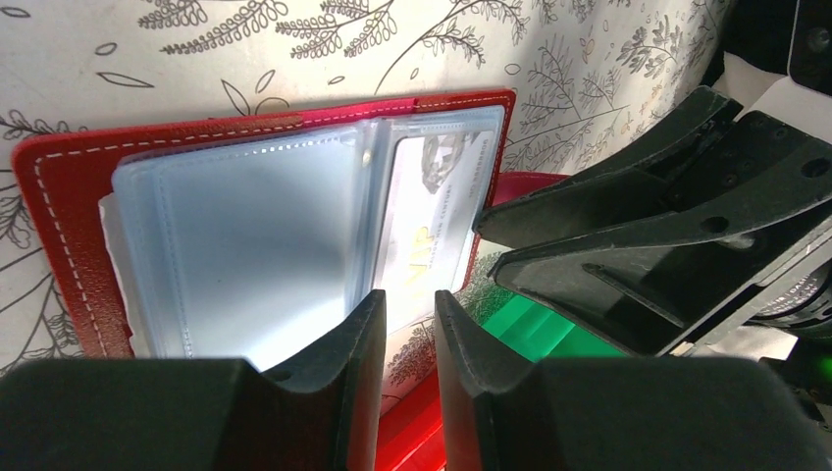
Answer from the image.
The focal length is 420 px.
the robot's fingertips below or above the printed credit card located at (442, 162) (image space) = below
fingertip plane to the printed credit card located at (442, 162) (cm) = 3.9
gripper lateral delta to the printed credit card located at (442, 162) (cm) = right by 1.1
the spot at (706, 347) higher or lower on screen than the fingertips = lower
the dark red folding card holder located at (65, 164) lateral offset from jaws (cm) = left by 6.6
